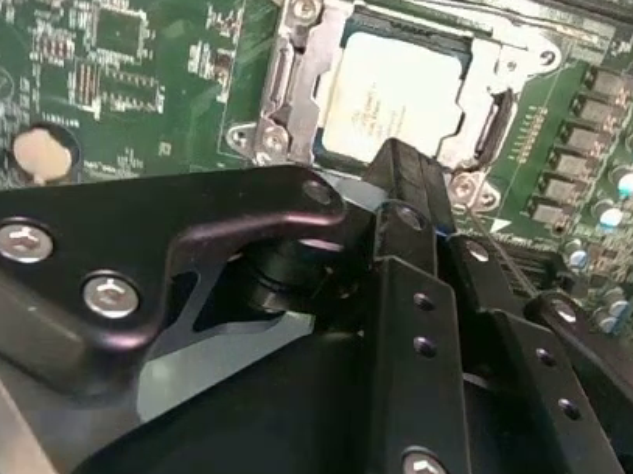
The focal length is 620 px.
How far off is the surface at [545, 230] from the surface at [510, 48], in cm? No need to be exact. Best guess: 8 centimeters.
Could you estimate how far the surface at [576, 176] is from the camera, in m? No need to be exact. I'd say 0.22 meters.
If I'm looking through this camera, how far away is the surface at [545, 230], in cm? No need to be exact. The camera is 24 centimeters from the surface at [545, 230].
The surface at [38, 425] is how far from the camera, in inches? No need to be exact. It's 3 inches away.
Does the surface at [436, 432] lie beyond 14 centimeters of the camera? No.
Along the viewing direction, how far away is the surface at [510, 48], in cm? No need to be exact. Around 20 centimeters.
